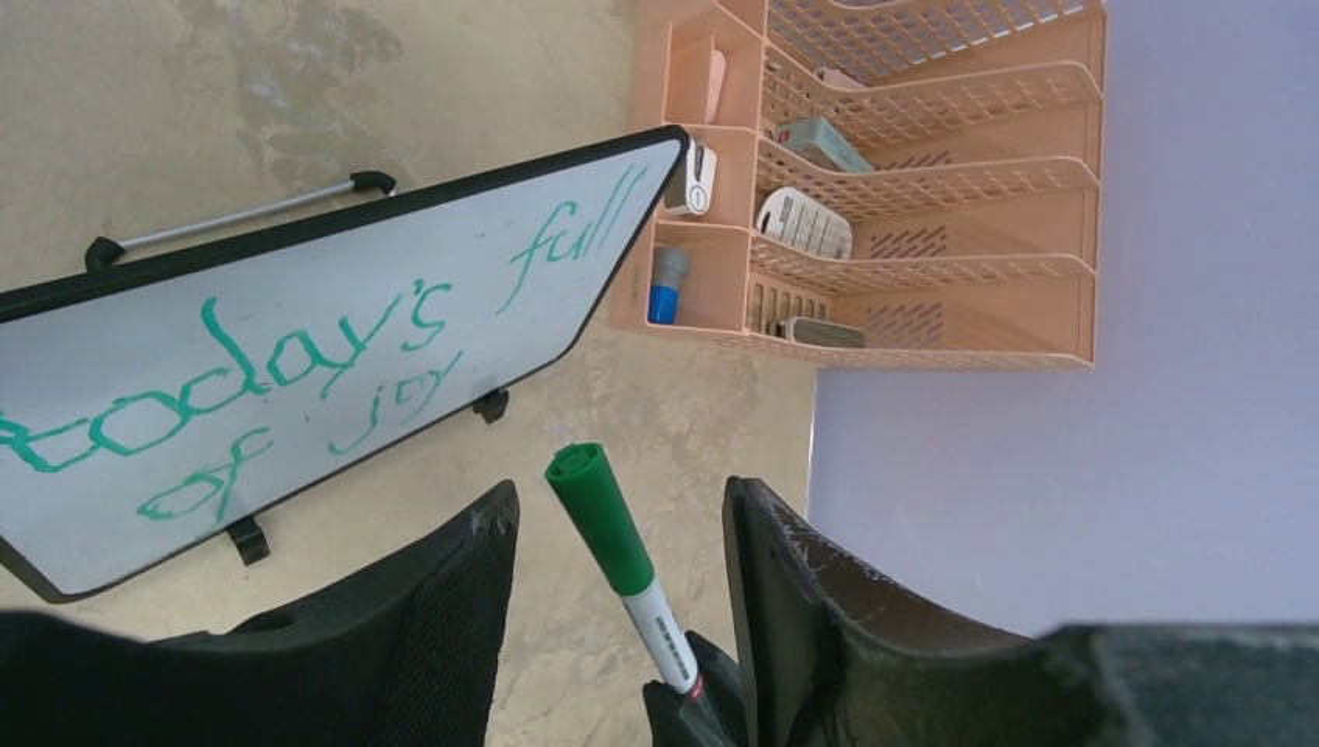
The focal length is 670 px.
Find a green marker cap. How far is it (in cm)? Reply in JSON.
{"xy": [579, 473], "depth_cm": 12.8}
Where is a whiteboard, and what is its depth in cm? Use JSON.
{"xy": [221, 366], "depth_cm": 22.8}
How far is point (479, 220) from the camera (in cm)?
26.0
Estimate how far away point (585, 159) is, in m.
0.278
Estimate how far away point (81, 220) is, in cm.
31.1
